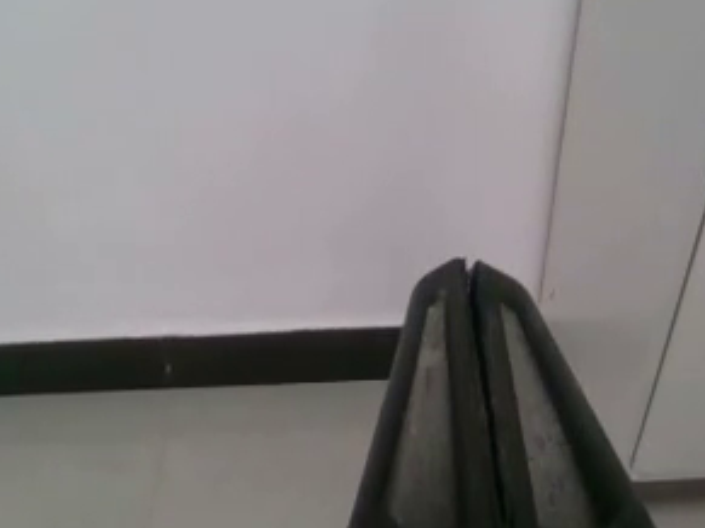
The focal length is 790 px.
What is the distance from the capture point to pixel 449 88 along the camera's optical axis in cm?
61.0

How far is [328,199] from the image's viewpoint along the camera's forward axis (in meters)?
0.659

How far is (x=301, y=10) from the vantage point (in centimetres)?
57.9

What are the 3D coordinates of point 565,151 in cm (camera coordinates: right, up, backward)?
(16.4, 8.7, -60.9)

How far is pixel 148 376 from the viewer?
736 mm

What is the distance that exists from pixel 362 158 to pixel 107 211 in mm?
211

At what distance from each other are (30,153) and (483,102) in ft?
1.153

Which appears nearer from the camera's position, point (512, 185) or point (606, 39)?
point (606, 39)

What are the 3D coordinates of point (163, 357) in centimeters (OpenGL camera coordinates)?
(-17.3, -8.6, -72.7)

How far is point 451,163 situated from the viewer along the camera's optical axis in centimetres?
64.5

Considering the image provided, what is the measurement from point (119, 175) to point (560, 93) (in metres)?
0.352

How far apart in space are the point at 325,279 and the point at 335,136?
13.6 centimetres

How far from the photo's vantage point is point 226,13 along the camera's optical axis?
0.579 m

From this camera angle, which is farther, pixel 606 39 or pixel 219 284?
pixel 219 284

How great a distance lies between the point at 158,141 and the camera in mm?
628

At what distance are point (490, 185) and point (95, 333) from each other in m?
0.374

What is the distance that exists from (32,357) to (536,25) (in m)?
0.517

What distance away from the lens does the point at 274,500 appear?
2.203ft

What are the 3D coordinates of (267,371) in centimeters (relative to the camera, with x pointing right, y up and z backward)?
(-8.0, -10.1, -74.0)

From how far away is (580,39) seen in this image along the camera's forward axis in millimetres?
565
